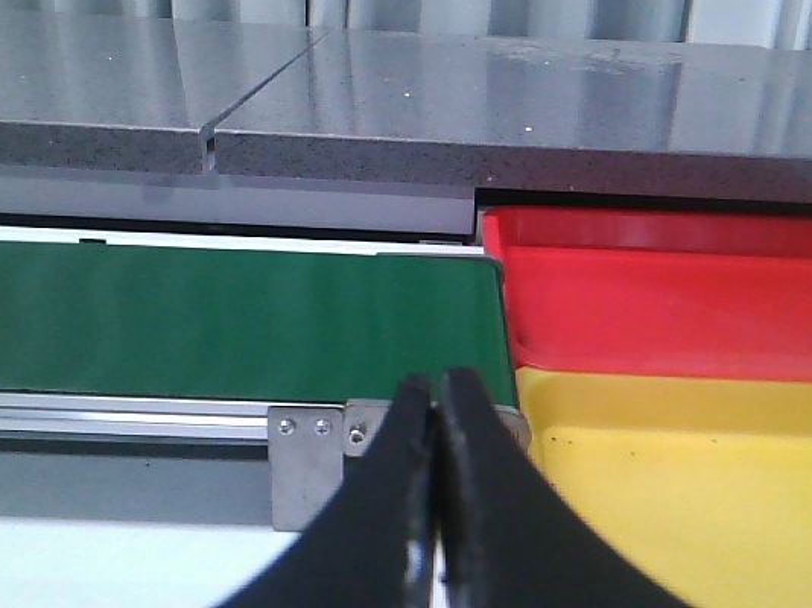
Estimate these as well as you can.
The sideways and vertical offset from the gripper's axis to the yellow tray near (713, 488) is 14 cm right and 19 cm down.
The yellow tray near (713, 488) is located 31 cm from the end effector's fingertips.
